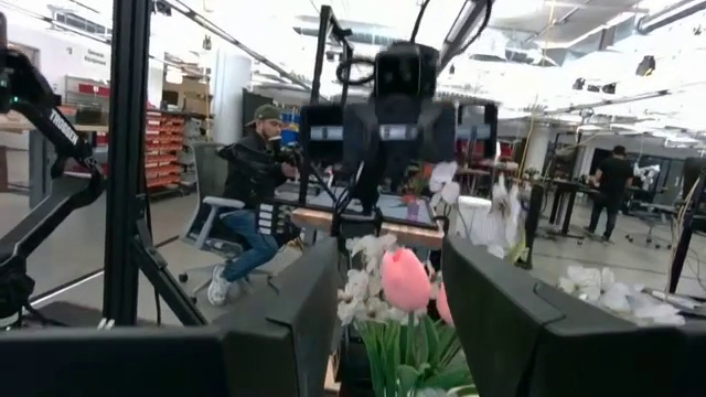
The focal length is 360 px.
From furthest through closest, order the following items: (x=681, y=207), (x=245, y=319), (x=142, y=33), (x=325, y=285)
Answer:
(x=681, y=207)
(x=142, y=33)
(x=325, y=285)
(x=245, y=319)

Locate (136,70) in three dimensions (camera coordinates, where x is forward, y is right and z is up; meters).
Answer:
(0.468, -0.282, 0.165)

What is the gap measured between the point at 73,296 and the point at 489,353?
3.02m

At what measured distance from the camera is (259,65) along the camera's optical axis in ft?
15.84

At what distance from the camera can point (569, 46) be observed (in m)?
4.62

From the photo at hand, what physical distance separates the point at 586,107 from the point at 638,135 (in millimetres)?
727

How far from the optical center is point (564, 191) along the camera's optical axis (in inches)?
194.36

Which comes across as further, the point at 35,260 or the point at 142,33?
the point at 35,260

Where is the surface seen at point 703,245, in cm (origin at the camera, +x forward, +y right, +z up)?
(348.0, 345.1, -48.9)

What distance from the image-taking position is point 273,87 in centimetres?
489.8

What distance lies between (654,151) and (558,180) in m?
1.13

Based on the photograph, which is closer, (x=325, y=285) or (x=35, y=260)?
(x=325, y=285)

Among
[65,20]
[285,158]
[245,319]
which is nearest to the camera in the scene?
[245,319]

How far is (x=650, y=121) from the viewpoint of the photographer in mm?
4494

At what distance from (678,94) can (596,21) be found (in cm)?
141.6

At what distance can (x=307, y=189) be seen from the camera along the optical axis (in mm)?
2035

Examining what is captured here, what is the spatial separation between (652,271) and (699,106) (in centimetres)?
208.4

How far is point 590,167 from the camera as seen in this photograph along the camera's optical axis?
4.80 meters

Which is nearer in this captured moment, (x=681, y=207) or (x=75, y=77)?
(x=681, y=207)

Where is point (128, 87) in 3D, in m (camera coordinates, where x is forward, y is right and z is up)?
(0.468, -0.293, 0.142)

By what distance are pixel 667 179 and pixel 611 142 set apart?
30.50 inches

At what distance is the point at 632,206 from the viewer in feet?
15.33

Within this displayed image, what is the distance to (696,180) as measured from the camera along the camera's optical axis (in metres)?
3.00
